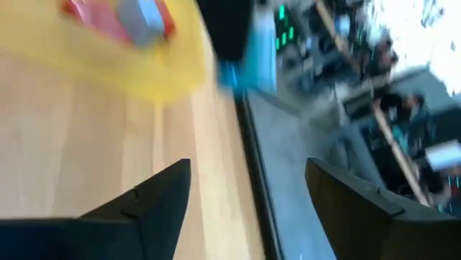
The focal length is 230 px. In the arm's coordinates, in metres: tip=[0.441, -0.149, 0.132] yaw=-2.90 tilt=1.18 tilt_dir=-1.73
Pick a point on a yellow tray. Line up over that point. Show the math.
Yellow tray: pixel (157, 72)
Spot straight below the gripper: (116, 230)
Error right in the image ≈ -0.024 m (as if seen from straight overhead; perspective puts the point's pixel right of the landing spot)
Error up in the image ≈ 0.133 m
Image right, in the arm's axes = (cos(yaw), sin(yaw)) = (cos(-2.90), sin(-2.90)) = (-0.971, -0.239)
Image up, in the arm's axes = (-sin(yaw), cos(yaw)) = (0.239, -0.971)
Move = error right · image right + error up · image up = -0.024 · (-0.971, -0.239) + 0.133 · (0.239, -0.971) = (0.055, -0.123) m
Goal = tip + move = (0.441, -0.149) + (0.055, -0.123) = (0.496, -0.272) m
Length of the move = √(0.055² + (-0.123)²) = 0.135 m
Lined up before moving (within 0.02 m)? 0.135 ≥ 0.02, so no
